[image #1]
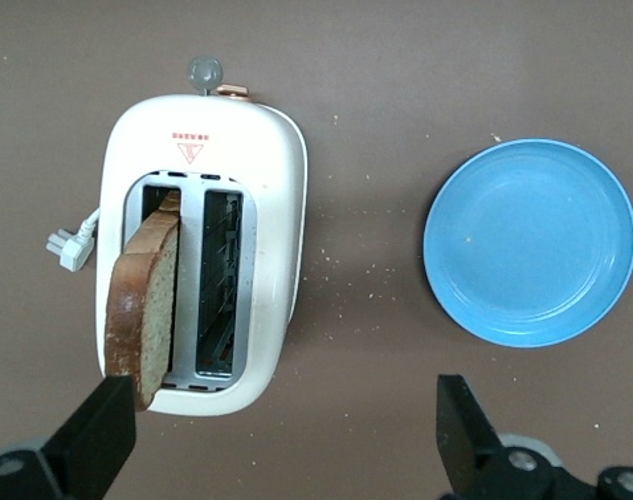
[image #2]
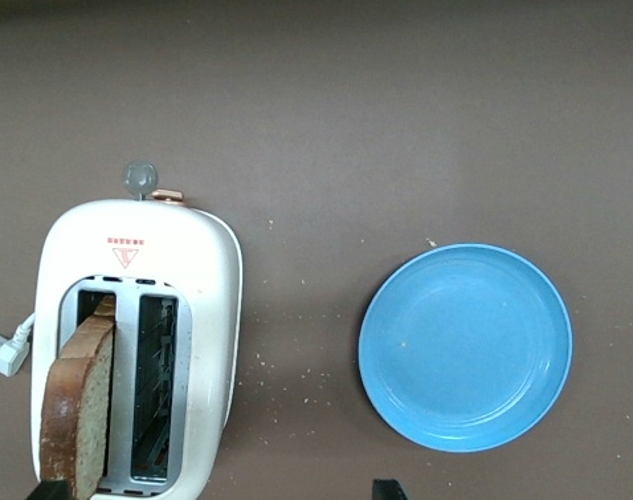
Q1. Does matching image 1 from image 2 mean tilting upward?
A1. No

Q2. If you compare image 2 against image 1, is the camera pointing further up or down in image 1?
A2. Down

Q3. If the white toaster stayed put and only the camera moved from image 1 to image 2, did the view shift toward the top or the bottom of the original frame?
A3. The top

